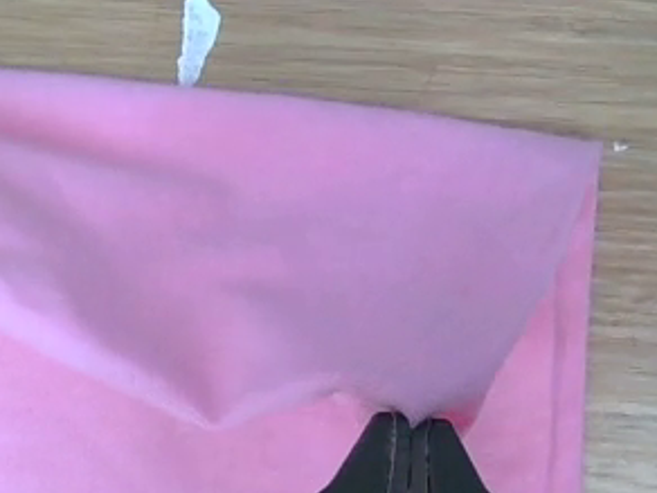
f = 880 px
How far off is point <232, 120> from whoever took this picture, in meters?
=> 0.233 meters
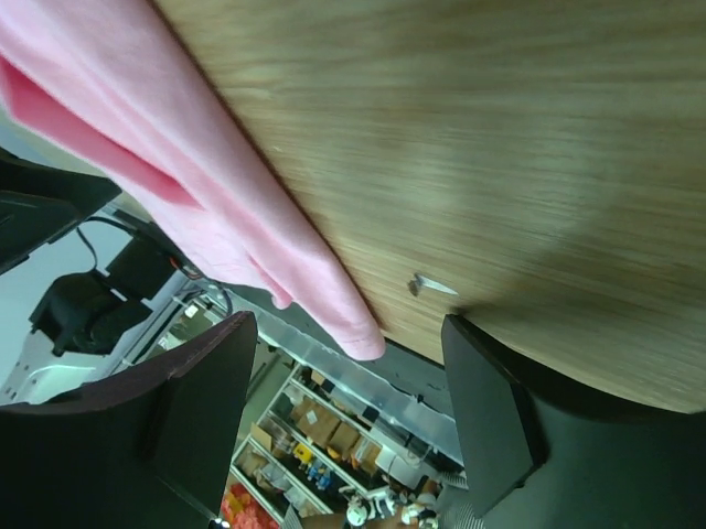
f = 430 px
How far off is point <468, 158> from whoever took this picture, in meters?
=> 0.076 meters
